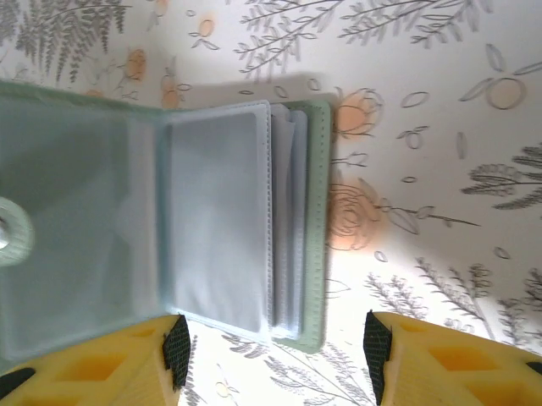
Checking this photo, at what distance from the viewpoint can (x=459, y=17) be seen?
4.08 inches

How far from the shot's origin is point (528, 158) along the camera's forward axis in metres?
0.097

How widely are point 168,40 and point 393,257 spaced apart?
15.8 centimetres

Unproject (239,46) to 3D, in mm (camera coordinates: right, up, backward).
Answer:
(-16, 72, -152)

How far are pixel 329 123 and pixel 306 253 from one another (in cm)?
5.4

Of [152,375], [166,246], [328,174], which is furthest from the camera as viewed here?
[166,246]

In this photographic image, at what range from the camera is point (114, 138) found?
13.4cm

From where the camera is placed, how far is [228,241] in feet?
0.437

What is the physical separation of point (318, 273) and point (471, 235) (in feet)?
0.191

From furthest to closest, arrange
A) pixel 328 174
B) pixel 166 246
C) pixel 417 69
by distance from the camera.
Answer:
pixel 166 246
pixel 328 174
pixel 417 69

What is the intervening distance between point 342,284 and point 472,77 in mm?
85

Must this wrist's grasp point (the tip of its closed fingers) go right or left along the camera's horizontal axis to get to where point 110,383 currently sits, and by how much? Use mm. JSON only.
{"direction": "left", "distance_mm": 30}

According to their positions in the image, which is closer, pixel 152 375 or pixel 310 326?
pixel 152 375

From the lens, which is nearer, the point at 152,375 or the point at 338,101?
the point at 152,375

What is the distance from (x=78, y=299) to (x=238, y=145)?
0.087 meters

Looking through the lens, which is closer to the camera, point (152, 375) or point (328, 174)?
point (152, 375)

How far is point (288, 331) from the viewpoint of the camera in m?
0.141

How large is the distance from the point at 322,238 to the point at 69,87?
0.219m

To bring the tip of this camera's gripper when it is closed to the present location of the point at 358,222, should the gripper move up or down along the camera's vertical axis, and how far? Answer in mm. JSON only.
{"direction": "up", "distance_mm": 28}

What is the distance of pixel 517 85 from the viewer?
97 millimetres

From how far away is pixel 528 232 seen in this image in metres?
0.098

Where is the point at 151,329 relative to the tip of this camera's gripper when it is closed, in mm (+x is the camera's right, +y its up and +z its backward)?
(-31, 5, 14)

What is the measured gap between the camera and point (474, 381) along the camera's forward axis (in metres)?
0.058

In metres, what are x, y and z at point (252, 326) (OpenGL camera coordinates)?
(-0.008, -0.048, -0.129)

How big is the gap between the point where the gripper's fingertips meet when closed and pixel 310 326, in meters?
0.052

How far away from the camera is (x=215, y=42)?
6.28 inches

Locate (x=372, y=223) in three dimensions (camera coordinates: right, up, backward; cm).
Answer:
(3.7, -0.8, -12.4)
